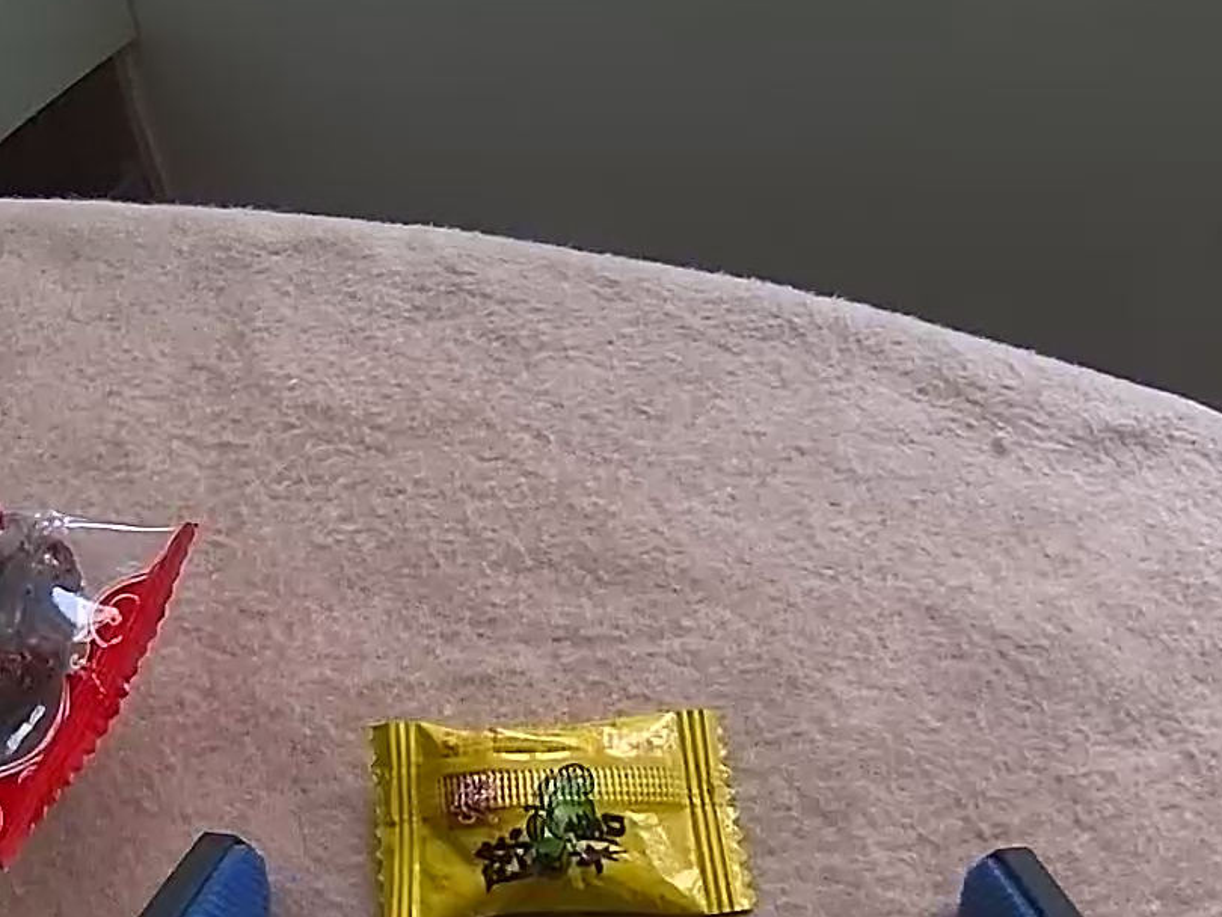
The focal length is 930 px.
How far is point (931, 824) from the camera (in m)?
0.120
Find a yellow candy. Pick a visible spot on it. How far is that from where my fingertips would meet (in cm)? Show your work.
Where the fingertips would meet: pixel (615, 850), depth: about 12.9 cm
Yellow candy: pixel (622, 810), depth: about 11.5 cm
Ahead = object depth - fingertip depth = 11.5 - 12.9 = -1.4 cm
Right of the fingertips: about 0.1 cm
Down from the fingertips: about -0.9 cm
Straight-line distance = sqrt(ahead^2 + right^2 + down^2) = sqrt((-1.4)^2 + 0.1^2 + (-0.9)^2) = 1.7 cm
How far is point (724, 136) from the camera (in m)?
0.577
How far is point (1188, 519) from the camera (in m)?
0.149
